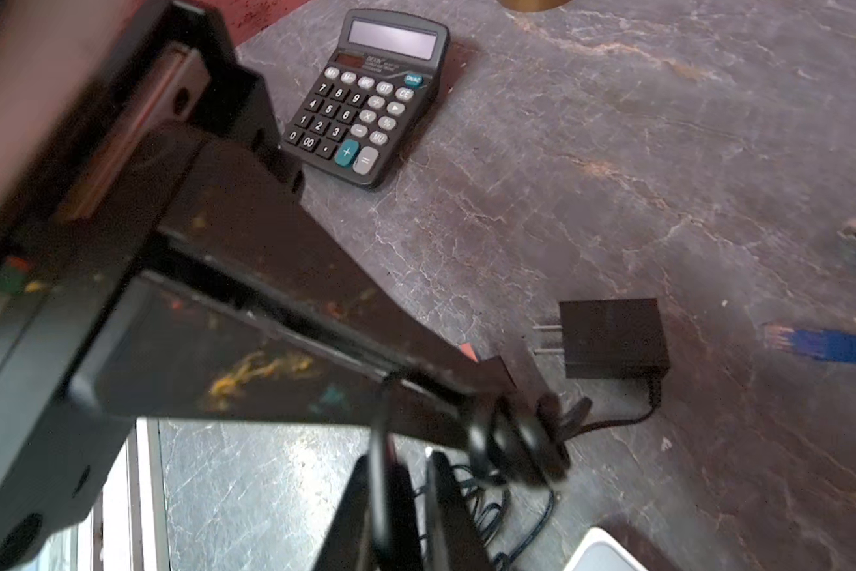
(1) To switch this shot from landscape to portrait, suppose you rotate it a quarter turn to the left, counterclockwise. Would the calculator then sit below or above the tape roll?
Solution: Below.
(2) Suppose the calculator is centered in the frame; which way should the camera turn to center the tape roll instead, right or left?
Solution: Right.
